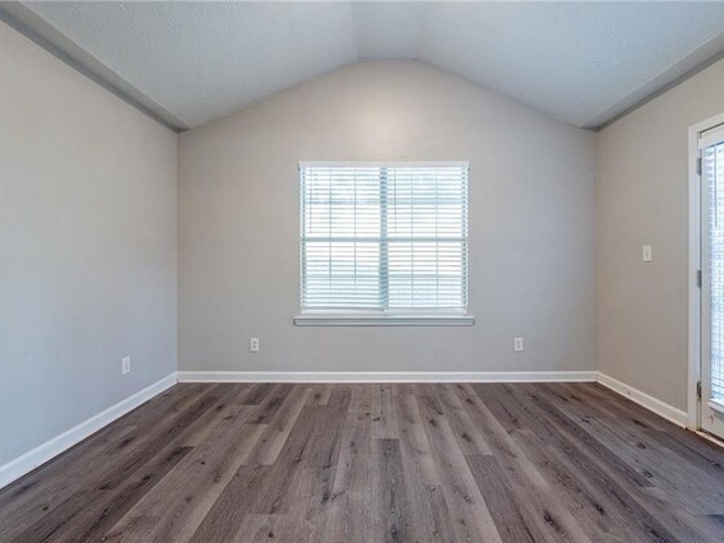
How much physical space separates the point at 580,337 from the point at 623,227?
107 centimetres

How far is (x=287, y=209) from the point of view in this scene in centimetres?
318

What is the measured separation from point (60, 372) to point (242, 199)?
6.08 ft

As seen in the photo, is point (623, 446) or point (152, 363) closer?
point (623, 446)

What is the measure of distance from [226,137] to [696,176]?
3739 millimetres

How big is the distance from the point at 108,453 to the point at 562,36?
394 cm

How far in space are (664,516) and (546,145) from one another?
286 centimetres

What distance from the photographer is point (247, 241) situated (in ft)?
10.5

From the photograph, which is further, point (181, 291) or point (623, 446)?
point (181, 291)

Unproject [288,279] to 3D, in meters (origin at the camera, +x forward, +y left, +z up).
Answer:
(3.18, 0.69, -0.08)

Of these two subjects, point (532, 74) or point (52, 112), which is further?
point (532, 74)

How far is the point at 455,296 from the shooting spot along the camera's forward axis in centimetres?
316

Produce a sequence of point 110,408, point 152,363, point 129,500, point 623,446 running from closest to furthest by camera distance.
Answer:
point 129,500 < point 623,446 < point 110,408 < point 152,363

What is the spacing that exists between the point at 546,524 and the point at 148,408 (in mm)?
2773

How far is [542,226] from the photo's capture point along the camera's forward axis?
3.11m

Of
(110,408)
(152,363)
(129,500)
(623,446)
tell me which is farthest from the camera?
(152,363)

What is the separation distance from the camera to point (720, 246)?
2.04m

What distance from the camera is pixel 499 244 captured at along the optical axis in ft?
10.3

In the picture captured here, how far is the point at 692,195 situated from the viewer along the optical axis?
2.20 m

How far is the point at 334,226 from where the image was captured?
10.5ft

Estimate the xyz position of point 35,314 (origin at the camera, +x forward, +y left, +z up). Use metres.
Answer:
(1.93, 1.83, -0.24)

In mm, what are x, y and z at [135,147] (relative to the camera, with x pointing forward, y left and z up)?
(2724, 1809, 998)

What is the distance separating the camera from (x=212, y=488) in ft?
5.54
